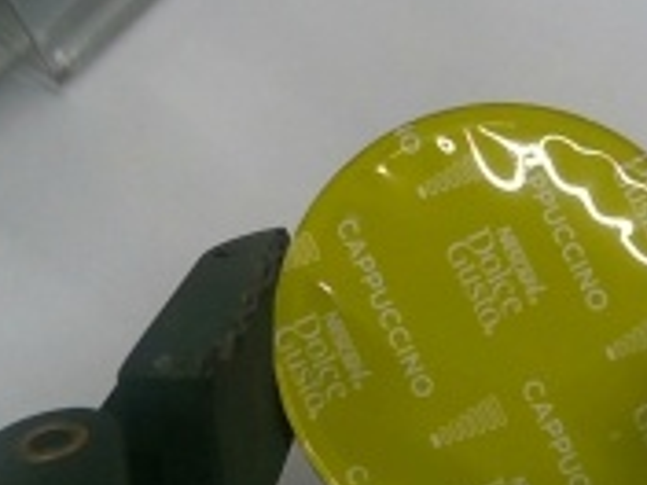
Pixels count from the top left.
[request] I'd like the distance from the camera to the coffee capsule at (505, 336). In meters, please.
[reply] around 0.09 m
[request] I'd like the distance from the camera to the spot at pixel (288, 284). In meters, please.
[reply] around 0.09 m
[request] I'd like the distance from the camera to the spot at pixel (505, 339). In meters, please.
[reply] around 0.09 m
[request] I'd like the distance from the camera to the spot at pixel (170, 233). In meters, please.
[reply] around 0.17 m
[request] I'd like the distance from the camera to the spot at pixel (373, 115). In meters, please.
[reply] around 0.18 m
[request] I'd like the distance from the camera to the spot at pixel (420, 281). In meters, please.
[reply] around 0.09 m
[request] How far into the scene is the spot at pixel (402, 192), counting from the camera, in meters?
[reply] around 0.09 m
